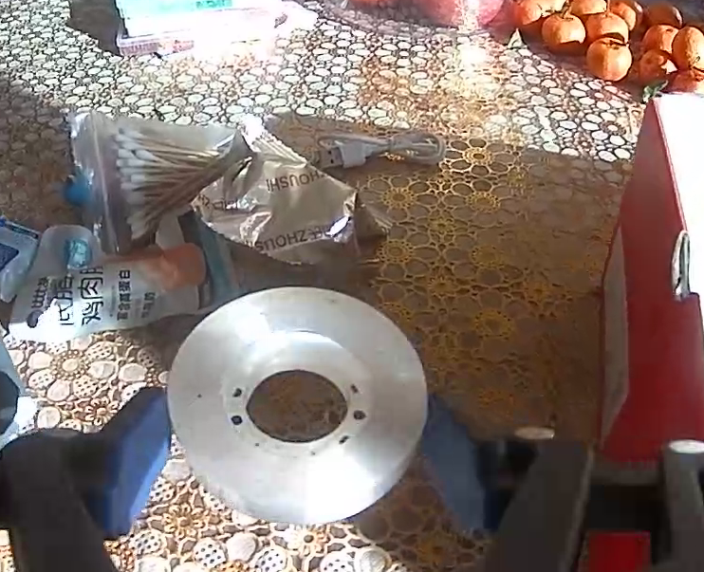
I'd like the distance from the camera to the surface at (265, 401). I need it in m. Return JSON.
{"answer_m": 0.152}

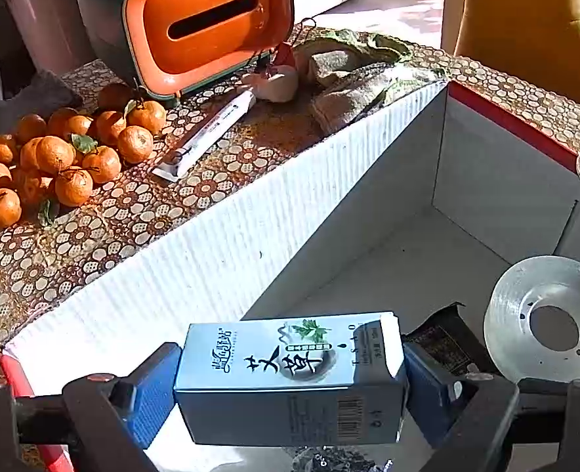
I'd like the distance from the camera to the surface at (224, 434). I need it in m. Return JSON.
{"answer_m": 0.140}

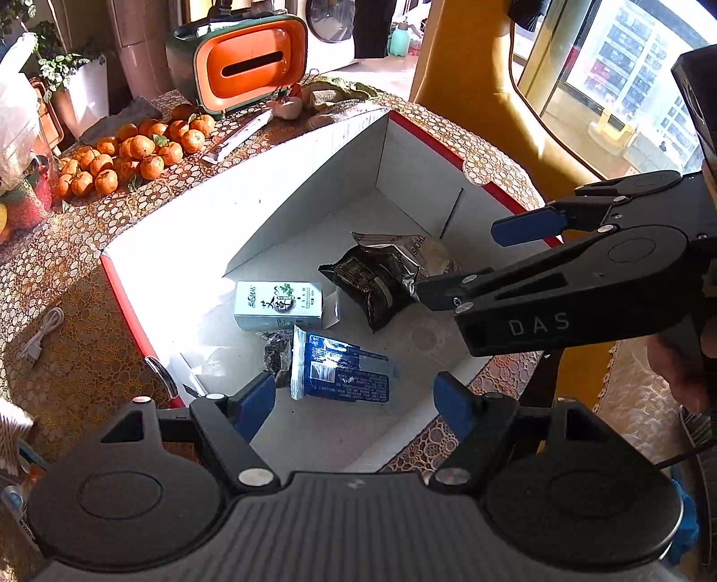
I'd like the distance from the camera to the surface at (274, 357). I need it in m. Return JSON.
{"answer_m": 0.243}

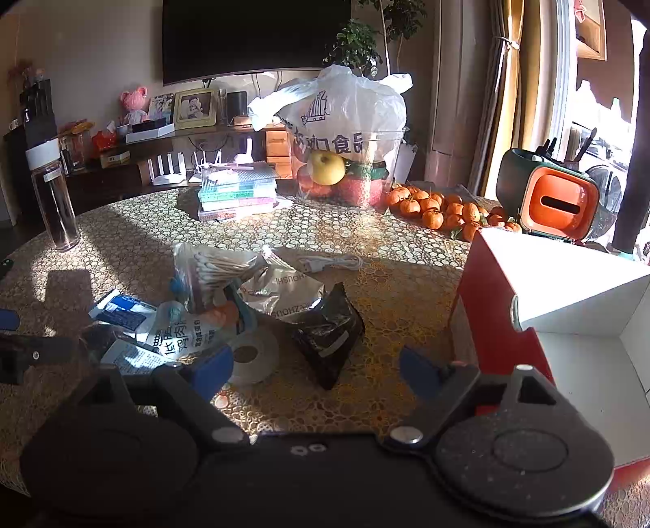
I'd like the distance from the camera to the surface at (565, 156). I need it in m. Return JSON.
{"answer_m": 1.093}

